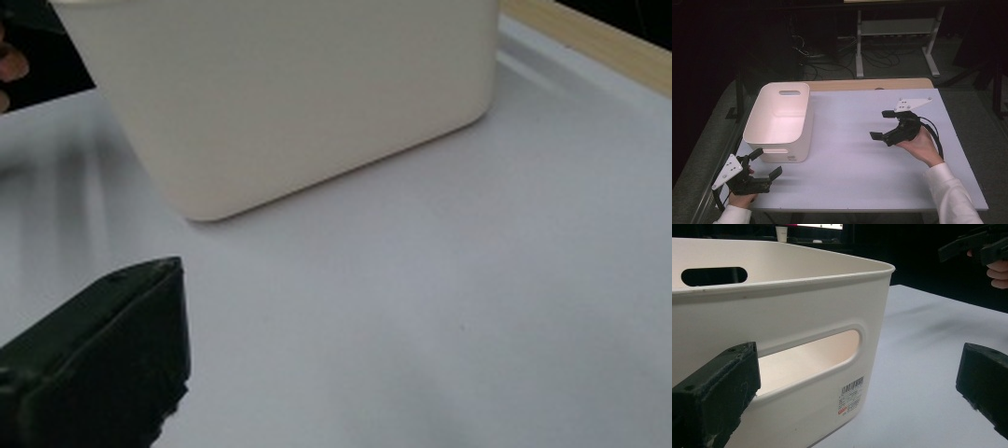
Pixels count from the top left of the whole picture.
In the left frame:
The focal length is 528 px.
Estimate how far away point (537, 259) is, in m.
0.288
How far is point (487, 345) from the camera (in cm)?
25.4
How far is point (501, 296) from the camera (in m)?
0.273
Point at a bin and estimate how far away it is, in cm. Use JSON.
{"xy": [278, 66], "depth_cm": 28.3}
